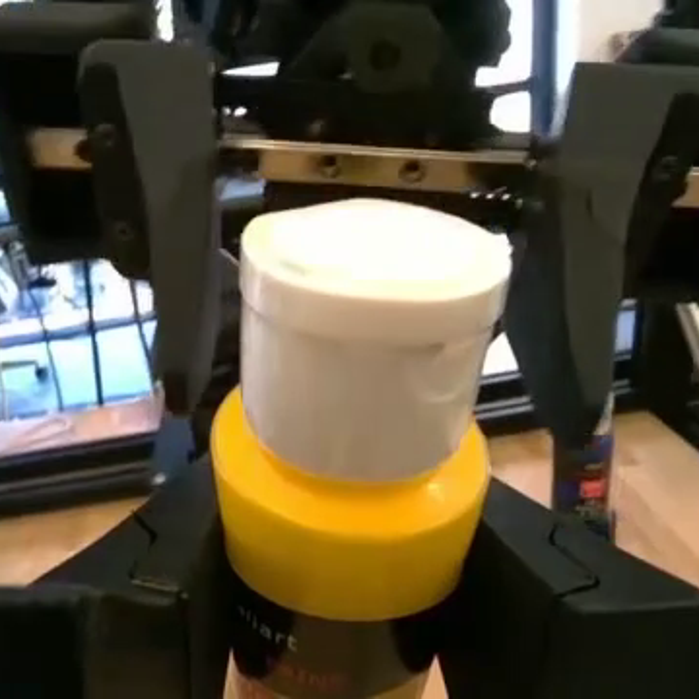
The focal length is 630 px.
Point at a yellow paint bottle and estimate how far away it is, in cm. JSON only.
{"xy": [346, 437], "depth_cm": 6.3}
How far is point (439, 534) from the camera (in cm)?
6.7
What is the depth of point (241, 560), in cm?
7.3
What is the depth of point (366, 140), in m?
0.15
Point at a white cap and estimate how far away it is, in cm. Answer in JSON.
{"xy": [377, 270], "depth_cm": 5.7}
